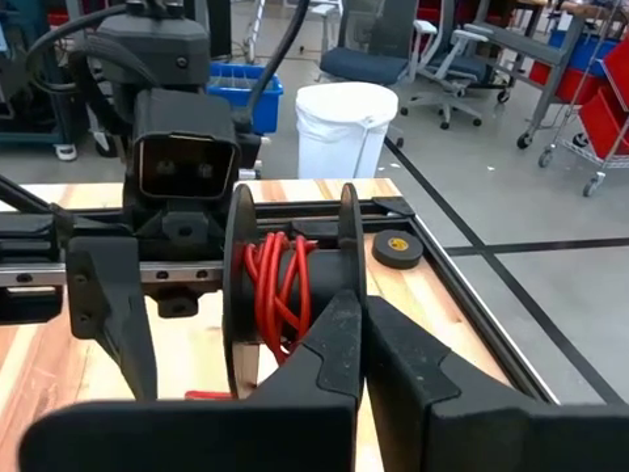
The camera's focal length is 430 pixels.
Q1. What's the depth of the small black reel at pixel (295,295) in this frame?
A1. 4.9 inches

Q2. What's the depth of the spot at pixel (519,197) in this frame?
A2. 101.8 inches

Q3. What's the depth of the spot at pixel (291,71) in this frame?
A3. 152.7 inches

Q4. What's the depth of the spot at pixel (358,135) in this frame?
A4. 68.8 inches

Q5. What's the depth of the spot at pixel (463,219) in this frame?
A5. 90.4 inches

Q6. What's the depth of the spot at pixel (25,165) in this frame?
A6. 87.7 inches

